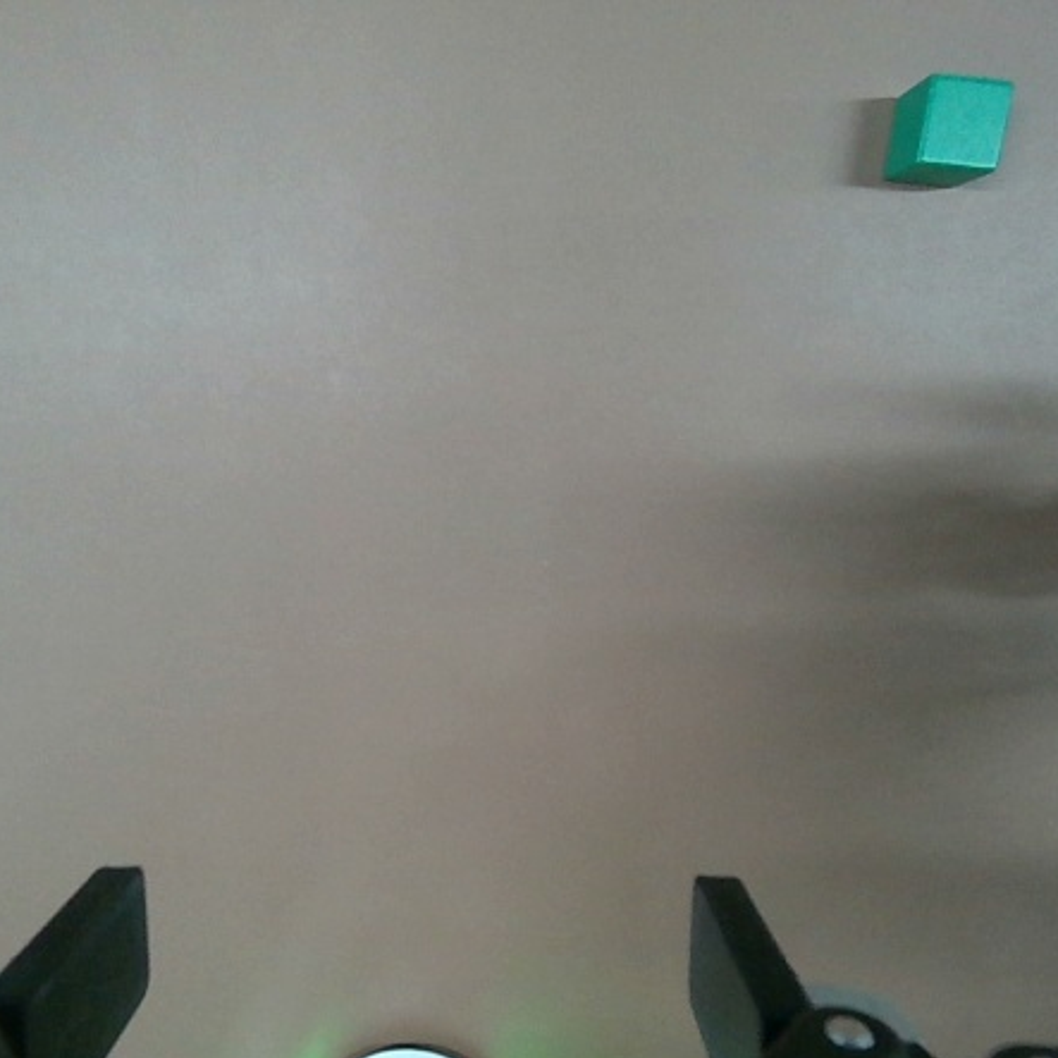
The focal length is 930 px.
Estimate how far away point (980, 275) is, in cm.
60.5
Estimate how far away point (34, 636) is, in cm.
67.7
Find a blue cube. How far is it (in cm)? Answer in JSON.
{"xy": [951, 118], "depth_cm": 54.0}
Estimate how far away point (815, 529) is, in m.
0.644
